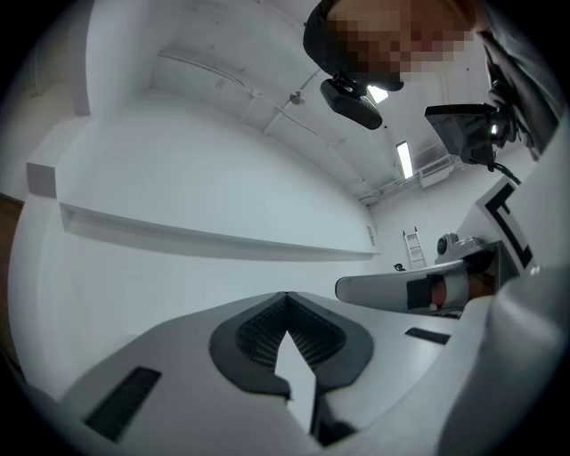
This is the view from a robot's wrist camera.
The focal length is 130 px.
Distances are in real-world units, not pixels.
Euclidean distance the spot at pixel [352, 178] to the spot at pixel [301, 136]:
1.62 metres
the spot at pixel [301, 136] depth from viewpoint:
1.87 metres
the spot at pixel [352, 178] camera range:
2.81 metres
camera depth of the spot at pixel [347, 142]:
2.15 metres
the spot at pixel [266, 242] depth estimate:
1.23 metres
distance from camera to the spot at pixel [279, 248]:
1.42 metres
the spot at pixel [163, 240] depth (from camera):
0.77 metres
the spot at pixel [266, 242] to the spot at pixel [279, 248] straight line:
0.23 metres
